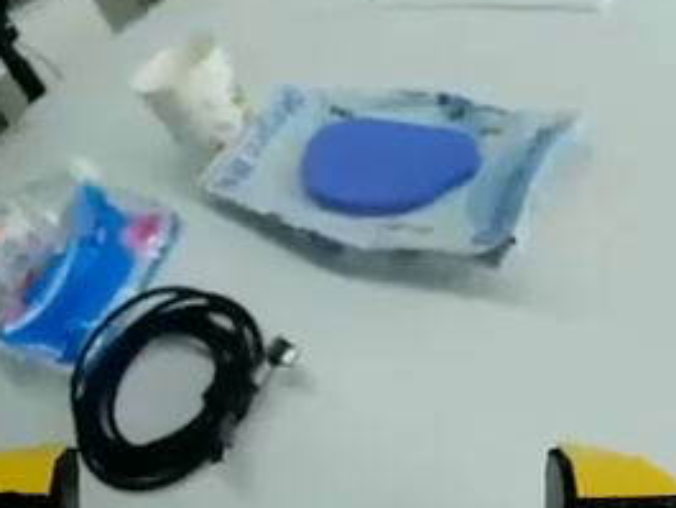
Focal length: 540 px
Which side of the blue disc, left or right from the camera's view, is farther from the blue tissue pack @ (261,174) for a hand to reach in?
Right
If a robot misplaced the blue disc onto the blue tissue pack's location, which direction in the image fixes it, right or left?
Right
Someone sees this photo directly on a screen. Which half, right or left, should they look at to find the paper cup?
Left
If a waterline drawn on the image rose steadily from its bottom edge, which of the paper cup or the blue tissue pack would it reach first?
The blue tissue pack
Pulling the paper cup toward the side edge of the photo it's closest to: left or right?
Left
